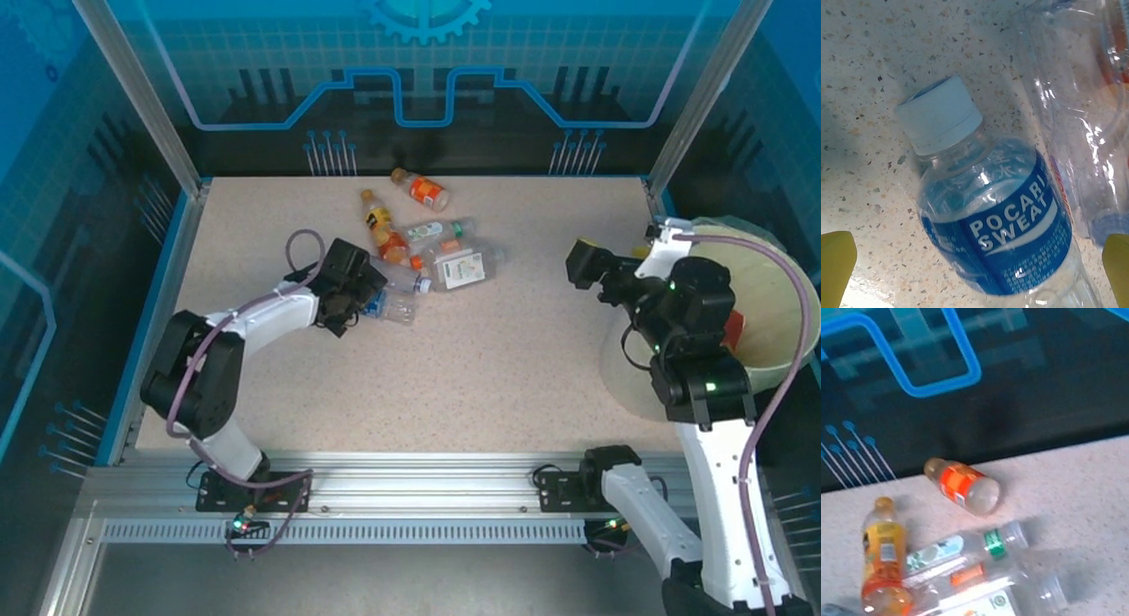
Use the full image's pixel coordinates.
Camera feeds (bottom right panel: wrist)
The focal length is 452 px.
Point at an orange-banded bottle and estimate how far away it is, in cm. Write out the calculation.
Position in the image: (958, 482)
Edge pixels: (953, 501), (971, 467)
Apparent size = sqrt((971 - 953)**2 + (501 - 467)**2) = 38 px
True size ~ 5.7 cm
Distance from the camera = focal length * true size / apparent size = 452 * 5.7 / 38 = 67.8 cm
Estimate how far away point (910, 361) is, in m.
0.663
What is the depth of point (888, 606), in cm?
55.6
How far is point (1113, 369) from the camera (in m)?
0.638
